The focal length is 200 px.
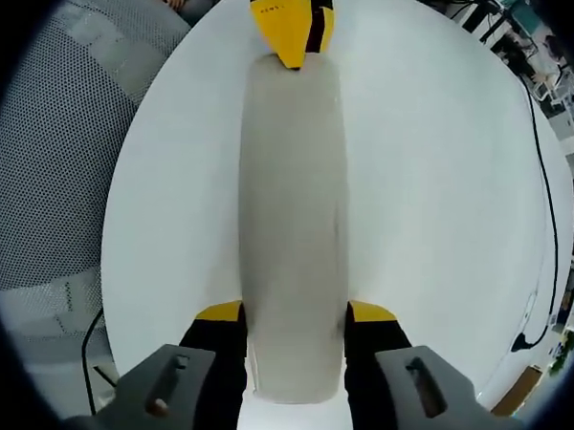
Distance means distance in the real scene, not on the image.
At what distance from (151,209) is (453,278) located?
25.4 centimetres

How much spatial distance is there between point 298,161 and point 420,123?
11.5 centimetres

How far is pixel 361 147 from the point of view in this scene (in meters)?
0.129

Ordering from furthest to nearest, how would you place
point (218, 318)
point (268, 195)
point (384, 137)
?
1. point (384, 137)
2. point (268, 195)
3. point (218, 318)

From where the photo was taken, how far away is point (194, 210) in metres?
0.133

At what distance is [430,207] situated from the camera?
0.124m

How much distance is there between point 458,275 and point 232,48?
290 mm

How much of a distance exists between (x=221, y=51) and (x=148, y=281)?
0.720ft

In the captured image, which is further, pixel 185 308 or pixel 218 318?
pixel 185 308

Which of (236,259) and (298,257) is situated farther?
(236,259)

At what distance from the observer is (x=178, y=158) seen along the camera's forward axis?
13.5 centimetres

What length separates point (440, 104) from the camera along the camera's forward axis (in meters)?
0.126

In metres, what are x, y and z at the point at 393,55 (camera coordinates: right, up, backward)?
(0.104, 0.157, -0.130)

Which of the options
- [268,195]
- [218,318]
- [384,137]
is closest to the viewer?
[218,318]

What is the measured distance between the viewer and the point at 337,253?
0.337 ft

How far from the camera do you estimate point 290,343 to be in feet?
0.319

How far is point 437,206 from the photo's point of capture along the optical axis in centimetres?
12.4

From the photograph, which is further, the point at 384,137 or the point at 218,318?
the point at 384,137

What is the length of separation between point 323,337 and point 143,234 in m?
0.153

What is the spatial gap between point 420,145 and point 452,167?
0.037m

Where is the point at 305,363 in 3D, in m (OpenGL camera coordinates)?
(0.011, -0.088, -0.096)

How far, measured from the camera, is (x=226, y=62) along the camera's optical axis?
0.138 metres

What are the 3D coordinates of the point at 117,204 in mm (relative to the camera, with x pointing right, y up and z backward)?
(-158, 9, -138)
